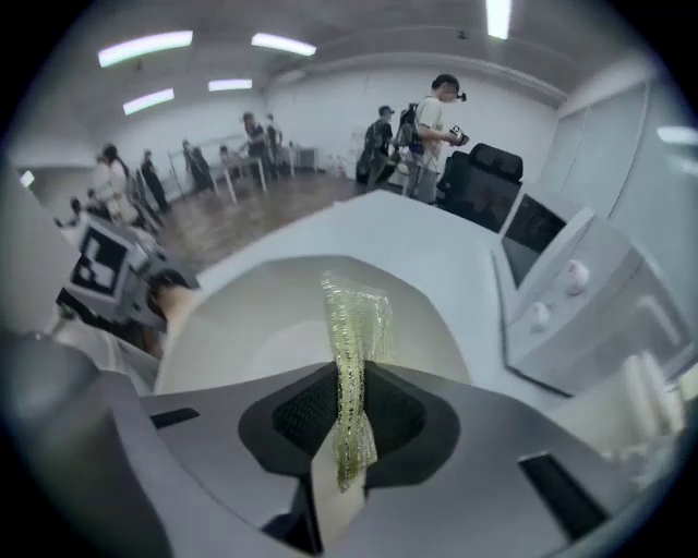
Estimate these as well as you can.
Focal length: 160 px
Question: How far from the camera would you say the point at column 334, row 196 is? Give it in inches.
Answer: 108.7 in

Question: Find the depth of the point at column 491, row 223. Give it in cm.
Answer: 83.1 cm

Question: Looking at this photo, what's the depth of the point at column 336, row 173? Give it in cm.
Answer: 398.6 cm

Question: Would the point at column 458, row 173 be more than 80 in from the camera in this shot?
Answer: no

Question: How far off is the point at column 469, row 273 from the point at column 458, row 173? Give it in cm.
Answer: 91.6 cm

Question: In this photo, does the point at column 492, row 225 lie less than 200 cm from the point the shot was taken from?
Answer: yes

